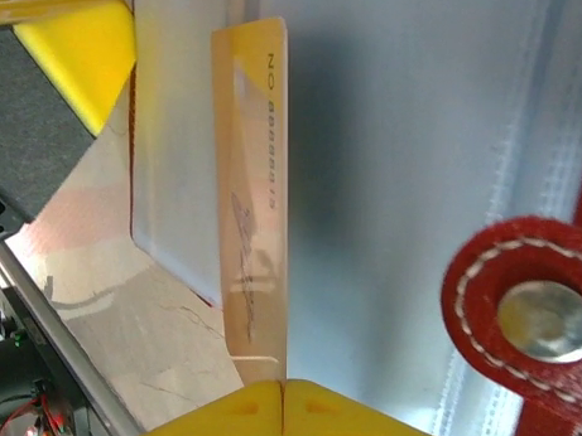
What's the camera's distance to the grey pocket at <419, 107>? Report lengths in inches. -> Its depth is about 4 in.
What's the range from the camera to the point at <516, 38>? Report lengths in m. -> I'd estimate 0.08 m.
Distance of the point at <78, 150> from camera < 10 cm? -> no
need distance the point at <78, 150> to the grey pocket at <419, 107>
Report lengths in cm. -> It's about 10 cm.
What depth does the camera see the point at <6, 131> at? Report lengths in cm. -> 13 cm.
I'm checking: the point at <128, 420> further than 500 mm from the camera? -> no
